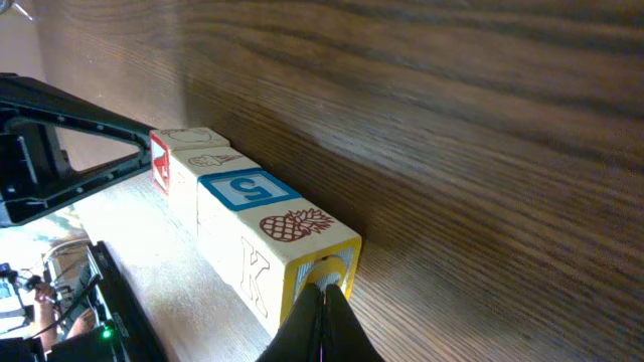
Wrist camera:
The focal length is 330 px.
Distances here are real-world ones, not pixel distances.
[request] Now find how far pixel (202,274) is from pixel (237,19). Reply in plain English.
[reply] About 0.163 meters.
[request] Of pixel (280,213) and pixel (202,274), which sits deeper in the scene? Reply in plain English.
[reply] Pixel (202,274) is more distant.
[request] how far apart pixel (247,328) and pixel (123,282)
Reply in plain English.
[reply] I'd say 0.342 meters.
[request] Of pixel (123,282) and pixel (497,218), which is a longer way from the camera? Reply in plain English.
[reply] Pixel (123,282) is further.
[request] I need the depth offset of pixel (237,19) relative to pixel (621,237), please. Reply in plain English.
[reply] Just about 0.082 meters.
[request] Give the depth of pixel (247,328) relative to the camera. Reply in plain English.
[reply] About 0.187 meters from the camera.
